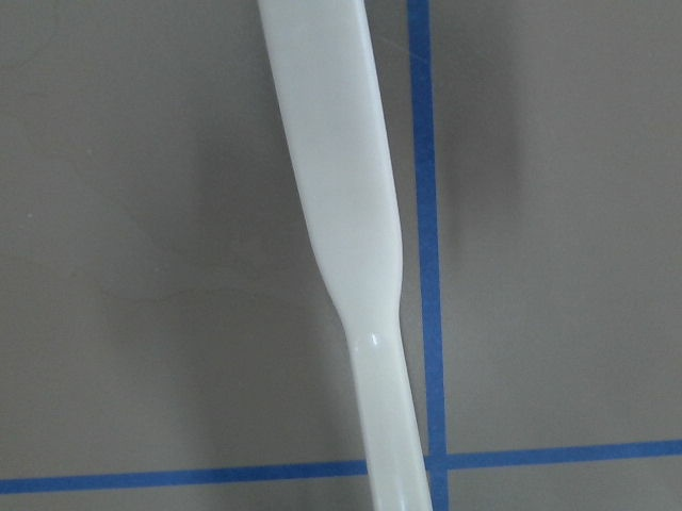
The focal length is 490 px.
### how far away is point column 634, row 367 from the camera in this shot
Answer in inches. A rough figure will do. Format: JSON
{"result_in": 11}

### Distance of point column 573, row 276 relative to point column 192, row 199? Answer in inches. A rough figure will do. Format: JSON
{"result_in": 8}

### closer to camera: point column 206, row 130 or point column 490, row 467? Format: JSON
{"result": "point column 206, row 130"}

